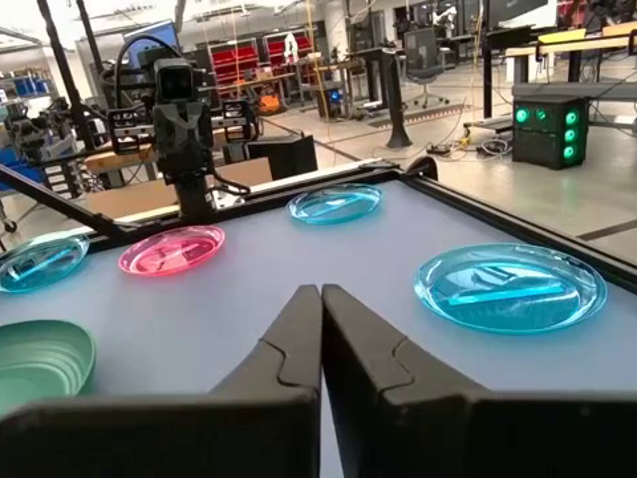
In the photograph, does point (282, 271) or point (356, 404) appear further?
point (282, 271)

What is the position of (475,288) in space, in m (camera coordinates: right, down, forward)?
(0.148, 0.047, 0.425)

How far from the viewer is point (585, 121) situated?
2971mm

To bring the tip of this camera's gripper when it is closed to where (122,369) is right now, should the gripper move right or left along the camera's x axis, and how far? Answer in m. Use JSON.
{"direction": "left", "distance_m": 0.184}

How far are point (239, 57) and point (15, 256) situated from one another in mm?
4483

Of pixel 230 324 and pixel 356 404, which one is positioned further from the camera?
pixel 230 324

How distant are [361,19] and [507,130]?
2.29 m

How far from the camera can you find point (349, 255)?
53.9 centimetres

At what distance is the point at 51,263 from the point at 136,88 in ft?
1.02

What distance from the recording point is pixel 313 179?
81.9cm

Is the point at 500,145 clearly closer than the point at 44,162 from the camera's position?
No

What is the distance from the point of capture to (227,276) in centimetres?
53.4

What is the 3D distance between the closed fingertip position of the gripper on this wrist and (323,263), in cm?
42.1

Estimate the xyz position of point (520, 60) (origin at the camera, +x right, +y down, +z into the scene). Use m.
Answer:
(1.557, -1.380, 3.473)

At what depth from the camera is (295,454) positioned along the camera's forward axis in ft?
0.12

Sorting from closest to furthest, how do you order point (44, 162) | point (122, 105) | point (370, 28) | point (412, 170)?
point (122, 105) → point (412, 170) → point (44, 162) → point (370, 28)

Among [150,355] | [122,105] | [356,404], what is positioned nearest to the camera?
[356,404]

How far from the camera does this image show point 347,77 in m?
4.89

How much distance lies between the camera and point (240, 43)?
464.5 cm

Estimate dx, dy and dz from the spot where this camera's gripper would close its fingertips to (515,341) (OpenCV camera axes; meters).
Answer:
(0.152, 0.062, 0.241)

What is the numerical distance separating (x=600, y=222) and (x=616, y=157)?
43.81 inches

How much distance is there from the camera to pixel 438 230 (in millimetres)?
566

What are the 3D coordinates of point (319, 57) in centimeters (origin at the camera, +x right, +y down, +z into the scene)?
(0.0, -201.9, 484.6)

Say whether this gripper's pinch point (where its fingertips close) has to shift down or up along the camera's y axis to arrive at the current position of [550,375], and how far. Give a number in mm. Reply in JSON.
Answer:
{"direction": "down", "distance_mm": 76}

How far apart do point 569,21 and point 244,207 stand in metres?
3.30

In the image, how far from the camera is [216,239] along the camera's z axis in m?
0.63

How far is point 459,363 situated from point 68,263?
58.6 centimetres
